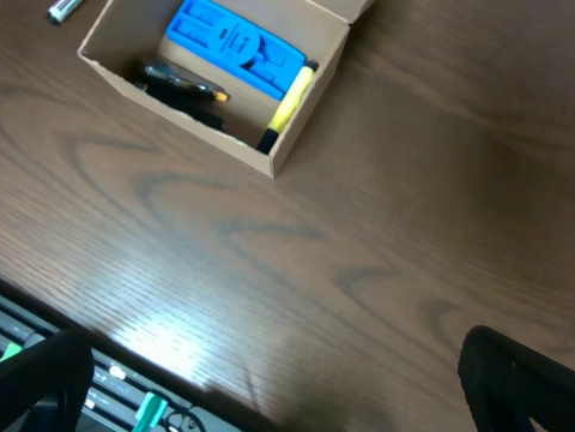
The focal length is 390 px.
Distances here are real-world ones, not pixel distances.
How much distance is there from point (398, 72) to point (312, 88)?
0.155 meters

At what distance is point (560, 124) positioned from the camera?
16.81 inches

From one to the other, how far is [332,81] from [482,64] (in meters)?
0.166

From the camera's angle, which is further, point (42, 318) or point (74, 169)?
point (74, 169)

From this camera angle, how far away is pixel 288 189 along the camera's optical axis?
415 millimetres

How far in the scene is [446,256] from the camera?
16.26 inches

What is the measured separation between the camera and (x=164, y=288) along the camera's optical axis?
0.404 m

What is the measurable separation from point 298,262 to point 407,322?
0.421 ft

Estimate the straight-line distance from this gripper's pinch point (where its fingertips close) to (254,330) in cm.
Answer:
32.1

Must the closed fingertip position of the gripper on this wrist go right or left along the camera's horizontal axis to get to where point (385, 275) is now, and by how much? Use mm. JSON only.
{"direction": "right", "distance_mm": 105}

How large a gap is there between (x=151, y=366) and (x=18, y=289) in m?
0.165

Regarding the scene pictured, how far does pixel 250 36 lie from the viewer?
395 mm

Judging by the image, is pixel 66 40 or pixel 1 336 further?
pixel 66 40

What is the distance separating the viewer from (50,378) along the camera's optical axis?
3.06 inches

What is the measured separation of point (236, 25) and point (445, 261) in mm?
326

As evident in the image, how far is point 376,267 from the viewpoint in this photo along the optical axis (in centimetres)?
41.1

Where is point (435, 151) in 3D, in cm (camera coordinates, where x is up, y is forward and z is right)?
(6.9, 42.1, 15.8)

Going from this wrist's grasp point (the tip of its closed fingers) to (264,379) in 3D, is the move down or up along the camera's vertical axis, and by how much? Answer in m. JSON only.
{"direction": "down", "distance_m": 0.134}

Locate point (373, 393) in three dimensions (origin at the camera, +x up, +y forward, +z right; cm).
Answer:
(-18.1, 40.1, 8.8)

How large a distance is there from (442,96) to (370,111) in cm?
8.0

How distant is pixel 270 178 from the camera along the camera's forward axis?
1.362 feet

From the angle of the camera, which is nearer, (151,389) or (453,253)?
(151,389)

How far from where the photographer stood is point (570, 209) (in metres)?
0.420

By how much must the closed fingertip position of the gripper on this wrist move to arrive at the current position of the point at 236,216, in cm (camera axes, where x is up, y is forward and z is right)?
(3.4, 31.6, -5.0)

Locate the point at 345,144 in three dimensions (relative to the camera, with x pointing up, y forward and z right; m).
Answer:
(0.077, 0.420, 0.062)
